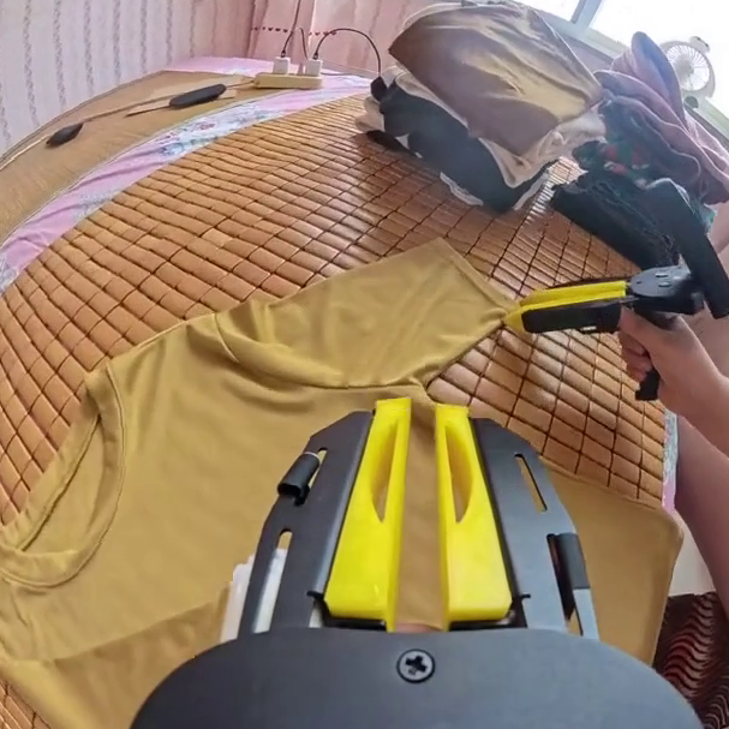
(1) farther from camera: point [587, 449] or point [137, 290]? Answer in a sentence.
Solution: Of the pair point [587, 449] and point [137, 290], the one farther out is point [137, 290].
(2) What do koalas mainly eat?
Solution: Koalas mainly eat eucalyptus leaves.
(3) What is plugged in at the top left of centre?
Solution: White plugs in a power strip.
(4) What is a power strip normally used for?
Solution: It is used to plug several electrical devices into one outlet.
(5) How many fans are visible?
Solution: One fan.
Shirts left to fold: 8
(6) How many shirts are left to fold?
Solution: 8 shirts.
